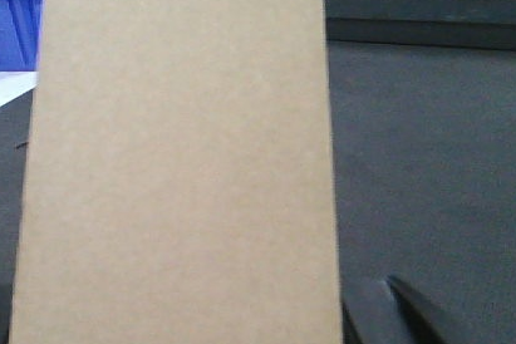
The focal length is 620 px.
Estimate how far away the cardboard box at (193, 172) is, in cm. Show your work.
True size ≈ 4.4 cm
Endpoints: (25, 172), (333, 172)
Size in the image = 333 − 25 = 308 px
Distance = focal length × true size / size in the image = 620 × 4.4 / 308 = 8.9 cm
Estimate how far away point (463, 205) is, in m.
0.631
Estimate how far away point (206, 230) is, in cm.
8.5
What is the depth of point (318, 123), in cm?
8.9
